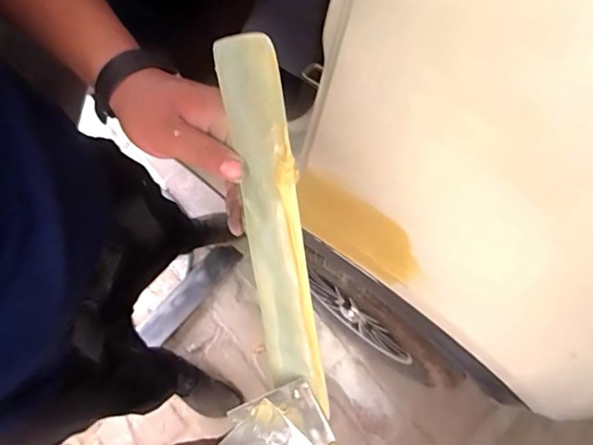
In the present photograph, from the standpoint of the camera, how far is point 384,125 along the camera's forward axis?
19.99 inches

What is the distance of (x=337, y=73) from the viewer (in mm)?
498

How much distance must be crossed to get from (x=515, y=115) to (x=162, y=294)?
1.22 metres

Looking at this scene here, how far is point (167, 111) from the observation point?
0.35 m

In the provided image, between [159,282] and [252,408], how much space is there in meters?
1.12

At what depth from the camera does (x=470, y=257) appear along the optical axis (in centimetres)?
56.1

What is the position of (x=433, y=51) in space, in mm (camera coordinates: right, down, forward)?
(124, -155, 432)

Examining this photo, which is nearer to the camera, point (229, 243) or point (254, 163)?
point (254, 163)

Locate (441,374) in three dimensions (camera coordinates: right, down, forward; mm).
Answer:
(287, 301, 945)

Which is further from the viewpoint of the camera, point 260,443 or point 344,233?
point 344,233

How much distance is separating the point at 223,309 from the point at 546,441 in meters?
0.95

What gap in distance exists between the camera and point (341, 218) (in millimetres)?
640

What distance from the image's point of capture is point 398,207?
57.6 cm

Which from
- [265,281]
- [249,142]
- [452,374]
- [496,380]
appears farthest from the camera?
[452,374]

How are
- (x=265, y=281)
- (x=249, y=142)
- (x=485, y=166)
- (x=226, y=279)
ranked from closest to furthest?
(x=249, y=142), (x=265, y=281), (x=485, y=166), (x=226, y=279)

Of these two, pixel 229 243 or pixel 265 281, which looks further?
pixel 229 243

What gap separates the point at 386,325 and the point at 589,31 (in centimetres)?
66.2

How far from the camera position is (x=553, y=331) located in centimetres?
59.2

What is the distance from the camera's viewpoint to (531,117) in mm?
428

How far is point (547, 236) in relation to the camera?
50.0 centimetres

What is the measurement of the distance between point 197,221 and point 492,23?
1.17m

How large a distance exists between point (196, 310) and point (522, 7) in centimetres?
123.5

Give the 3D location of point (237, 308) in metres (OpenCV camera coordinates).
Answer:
(-0.181, 0.263, 1.427)
